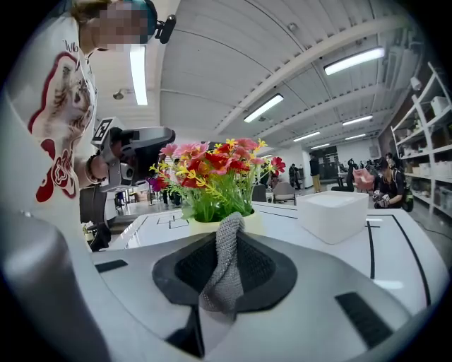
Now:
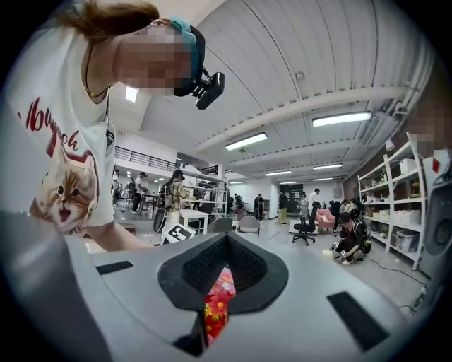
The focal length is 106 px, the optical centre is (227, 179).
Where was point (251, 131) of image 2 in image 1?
[266, 96]
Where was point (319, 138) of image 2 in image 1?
[339, 88]
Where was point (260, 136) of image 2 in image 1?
[276, 99]
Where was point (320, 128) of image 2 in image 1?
[336, 75]
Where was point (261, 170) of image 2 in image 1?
[288, 137]
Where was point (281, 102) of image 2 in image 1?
[285, 59]
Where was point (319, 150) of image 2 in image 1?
[343, 102]
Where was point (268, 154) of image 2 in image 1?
[290, 118]
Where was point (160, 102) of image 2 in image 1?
[169, 96]
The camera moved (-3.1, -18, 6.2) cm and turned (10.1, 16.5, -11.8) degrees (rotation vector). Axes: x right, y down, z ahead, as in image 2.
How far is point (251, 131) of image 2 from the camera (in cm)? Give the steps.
Same point in image 1: (266, 96)
Lens distortion: too large to triangulate
Depth ~ 275.1 cm
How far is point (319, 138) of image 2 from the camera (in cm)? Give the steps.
Same point in image 1: (339, 88)
Lens distortion: too large to triangulate
Depth ~ 246.7 cm
